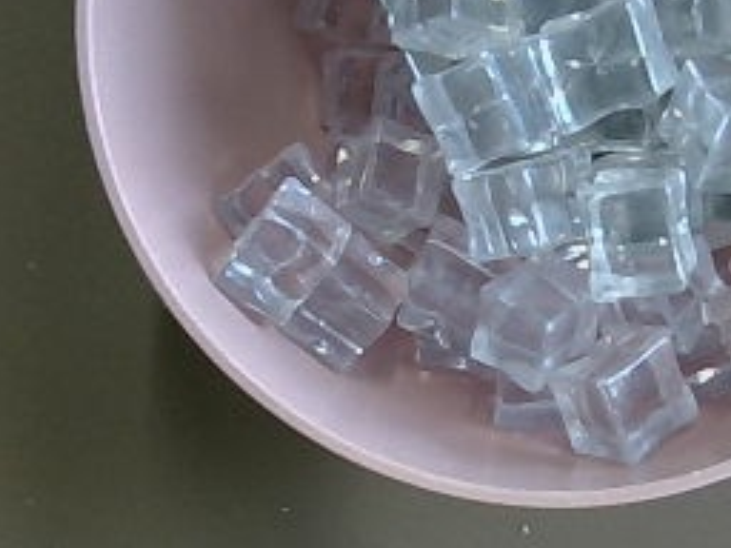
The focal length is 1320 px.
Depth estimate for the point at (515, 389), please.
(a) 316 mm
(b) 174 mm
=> a
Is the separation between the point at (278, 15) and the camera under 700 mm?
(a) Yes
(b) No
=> a
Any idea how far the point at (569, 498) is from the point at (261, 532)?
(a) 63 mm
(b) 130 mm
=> b
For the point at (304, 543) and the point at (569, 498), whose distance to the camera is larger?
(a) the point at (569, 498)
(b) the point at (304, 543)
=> b
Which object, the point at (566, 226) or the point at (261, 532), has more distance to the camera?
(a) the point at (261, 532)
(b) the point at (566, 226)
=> a
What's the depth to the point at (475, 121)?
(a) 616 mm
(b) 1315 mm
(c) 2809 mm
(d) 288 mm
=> d
